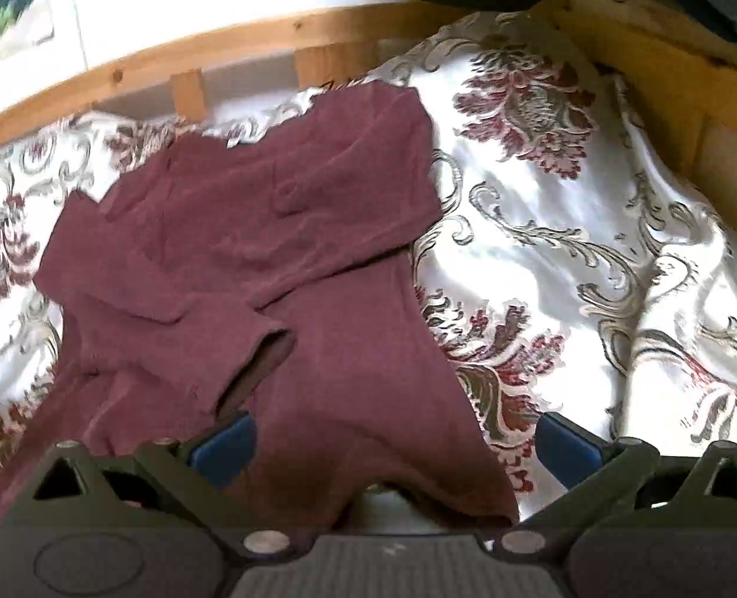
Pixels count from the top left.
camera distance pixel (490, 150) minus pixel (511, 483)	0.167 m
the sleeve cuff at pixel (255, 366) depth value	0.301 m
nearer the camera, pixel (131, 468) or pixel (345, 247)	pixel (131, 468)
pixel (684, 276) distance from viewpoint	0.201 m
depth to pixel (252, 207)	0.407 m
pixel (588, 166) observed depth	0.356 m
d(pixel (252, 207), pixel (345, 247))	0.112 m
